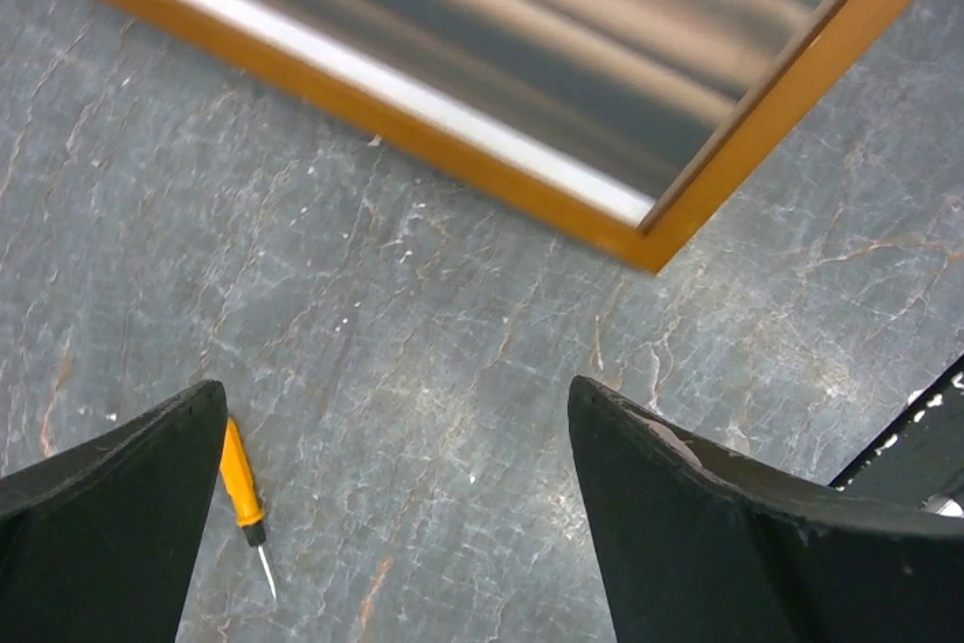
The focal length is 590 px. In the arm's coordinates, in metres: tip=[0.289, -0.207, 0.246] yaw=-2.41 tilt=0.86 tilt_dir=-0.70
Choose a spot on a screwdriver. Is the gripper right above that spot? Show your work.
Screwdriver: at (241, 484)
Where the gripper would land: (456, 335)
Gap right in the picture ≈ -0.143 m
Gap up in the picture ≈ -0.099 m
Picture right, in the arm's axes = (cos(yaw), sin(yaw)) = (cos(-2.41), sin(-2.41)) = (-0.744, -0.668)
Picture up, in the arm's axes = (-sin(yaw), cos(yaw)) = (0.668, -0.744)
Move = gap right * picture right + gap up * picture up = -0.143 * (-0.744, -0.668) + (-0.099) * (0.668, -0.744) = (0.040, 0.169) m
New position = tip + move = (0.289, -0.207) + (0.040, 0.169) = (0.329, -0.038) m
Distance to move = sqrt(0.040^2 + 0.169^2) = 0.174 m
Lined up (within 0.02 m)? 0.174 >= 0.02, so no
